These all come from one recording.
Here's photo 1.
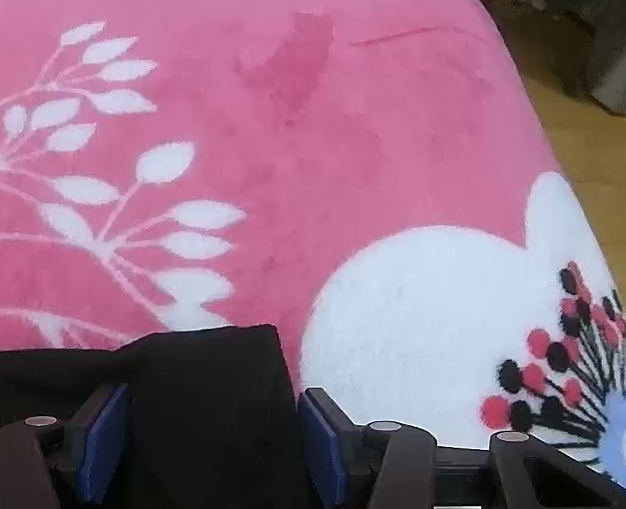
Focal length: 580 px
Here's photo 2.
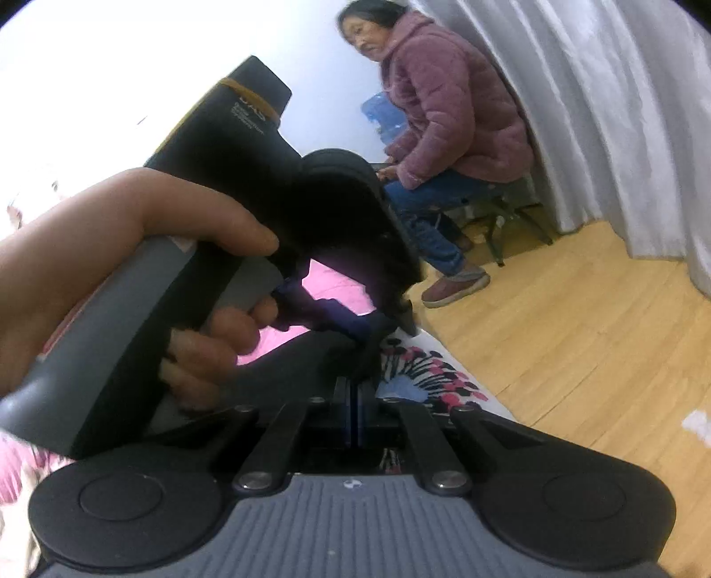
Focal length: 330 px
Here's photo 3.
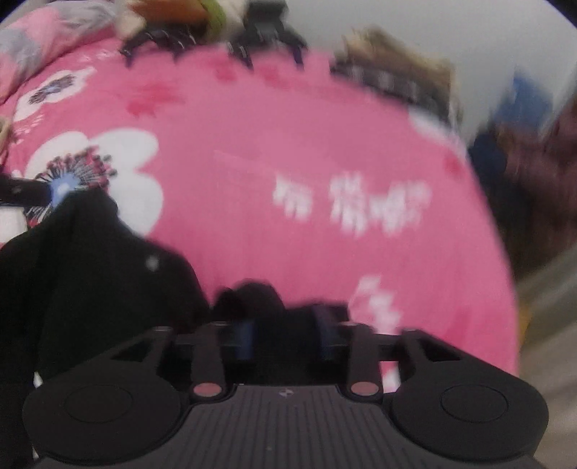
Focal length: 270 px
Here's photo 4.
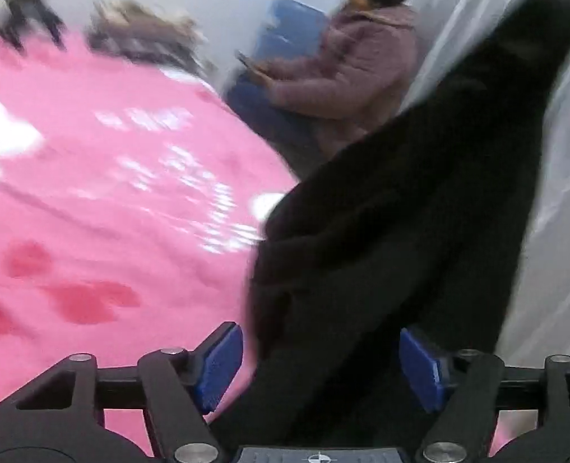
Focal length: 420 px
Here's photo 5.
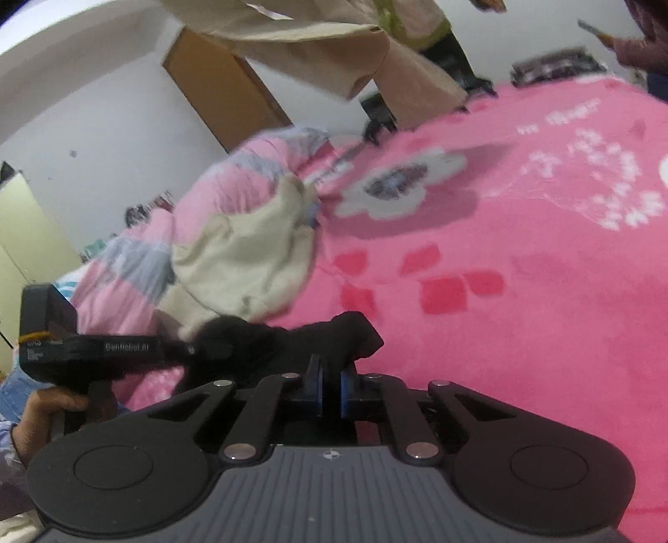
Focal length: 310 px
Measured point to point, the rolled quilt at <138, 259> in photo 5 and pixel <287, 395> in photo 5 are 602 millimeters apart.
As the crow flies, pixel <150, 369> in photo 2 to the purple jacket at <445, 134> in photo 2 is 834 millimeters.
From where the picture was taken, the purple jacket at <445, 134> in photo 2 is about 733 millimeters away.
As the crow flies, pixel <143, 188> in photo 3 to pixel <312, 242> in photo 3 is 158 millimeters.
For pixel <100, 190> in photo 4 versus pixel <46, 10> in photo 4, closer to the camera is pixel <100, 190> in photo 4.
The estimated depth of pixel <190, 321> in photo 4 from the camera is 313 millimeters.
